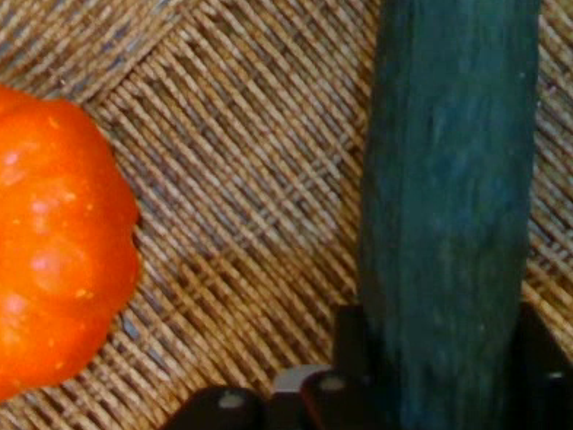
distance from camera to the point at 15,201:
21.2 centimetres
the point at 48,321 to the point at 79,9 straight line:
9.1 centimetres
the point at 79,9 depth value:
24.8 centimetres
range to the point at 427,308:
16.4 centimetres
distance from camera to the point at 67,330:
21.7 centimetres
farther-by the point at 258,382 vs the point at 48,321:
3.3 centimetres
the point at 299,225 z-depth:
24.6 centimetres
